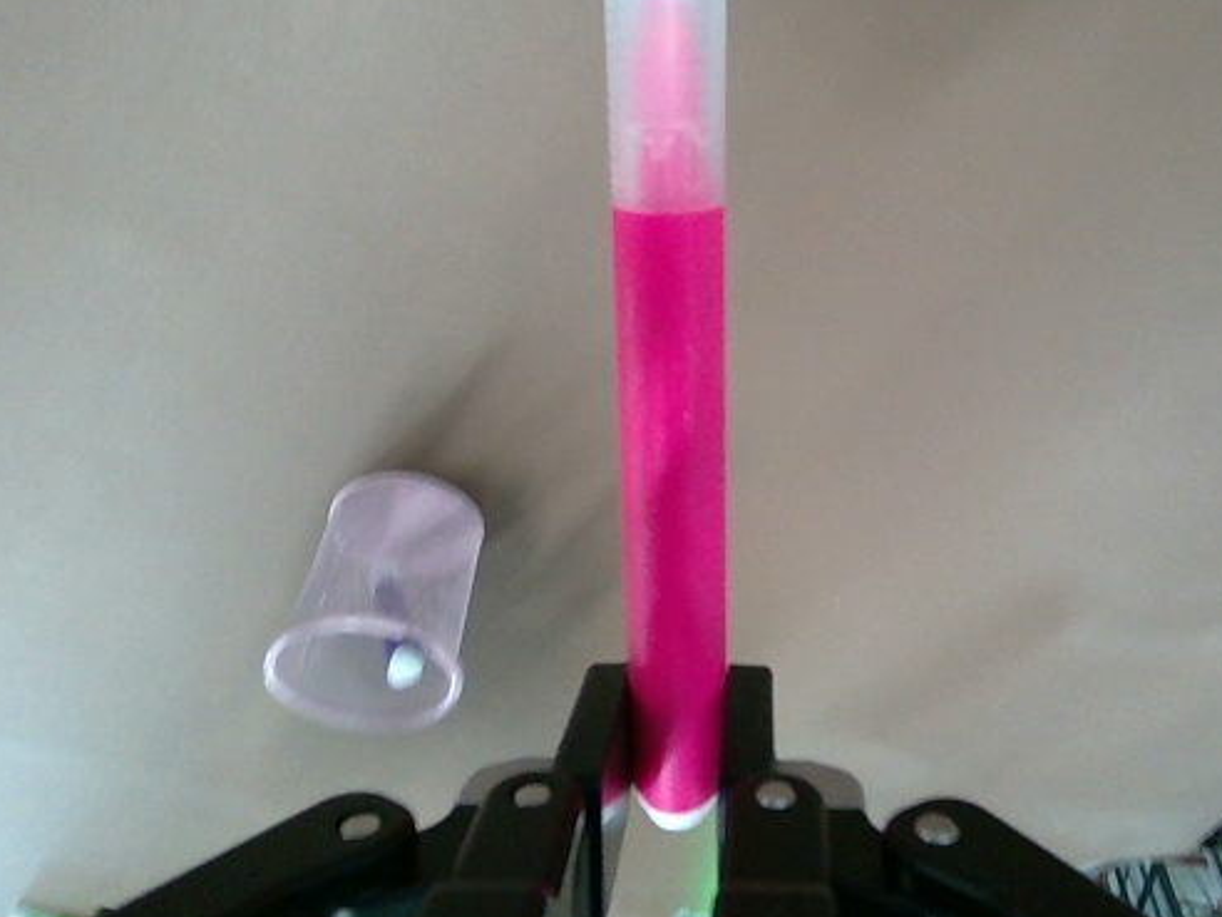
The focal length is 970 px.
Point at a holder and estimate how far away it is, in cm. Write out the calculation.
Pixel: (388, 607)
Edges: (354, 731), (393, 471)
Apparent span = sqrt((393 - 354)^2 + (731 - 471)^2) = 263 px
Actual span: about 13.1 cm
Distance = focal length * actual span / apparent span = 970 * 13.1 / 263 = 48.3 cm
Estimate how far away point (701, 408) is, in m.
0.129
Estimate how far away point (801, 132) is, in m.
0.386
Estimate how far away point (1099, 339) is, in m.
0.463
